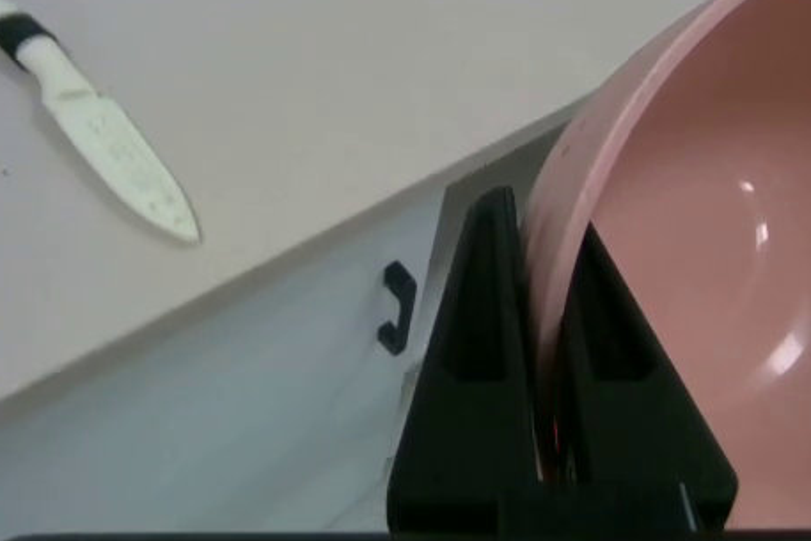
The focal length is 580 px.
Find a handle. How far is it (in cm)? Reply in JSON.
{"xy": [398, 279], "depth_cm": 39.3}
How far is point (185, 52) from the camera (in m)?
0.35
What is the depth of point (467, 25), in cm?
43.1
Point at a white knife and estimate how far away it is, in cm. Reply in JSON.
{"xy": [93, 121], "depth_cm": 28.9}
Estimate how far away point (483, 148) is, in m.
0.34
